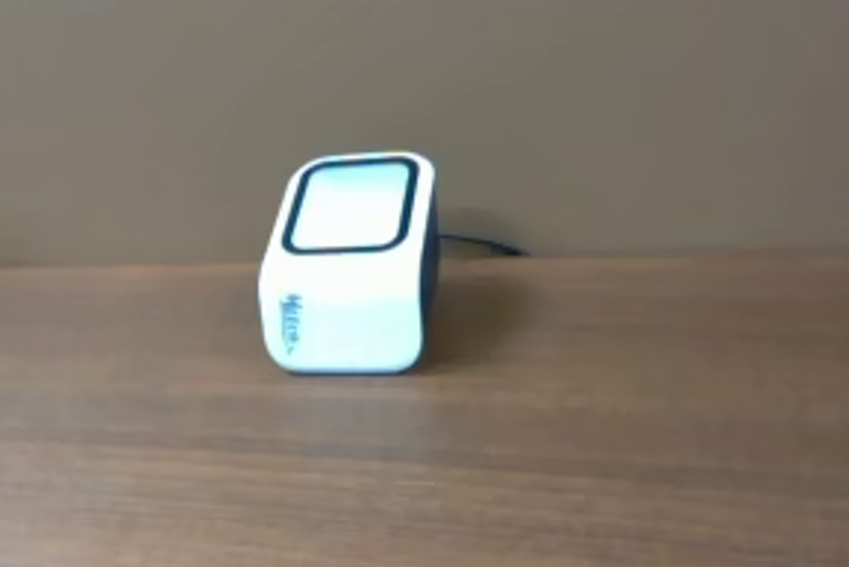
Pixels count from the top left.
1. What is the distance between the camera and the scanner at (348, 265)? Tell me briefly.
Somewhere near 50.5 cm.
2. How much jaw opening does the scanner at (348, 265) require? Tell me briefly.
About 9.4 cm, judging by the image.
